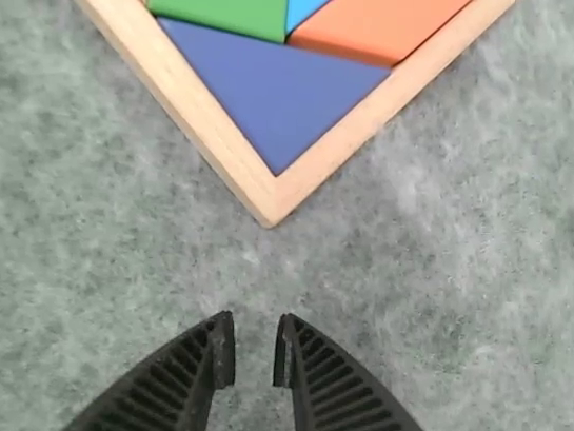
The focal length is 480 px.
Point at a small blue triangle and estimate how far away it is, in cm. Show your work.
Position in the image: (284, 94)
Edges: (250, 143), (274, 44)
Apparent size = sqrt((274 - 250)^2 + (143 - 44)^2) = 102 px
True size ≈ 2.7 cm
Distance from the camera = focal length * true size / apparent size = 480 * 2.7 / 102 = 12.7 cm
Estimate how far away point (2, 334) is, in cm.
11.5
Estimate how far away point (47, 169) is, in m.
0.117
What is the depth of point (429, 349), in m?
0.162
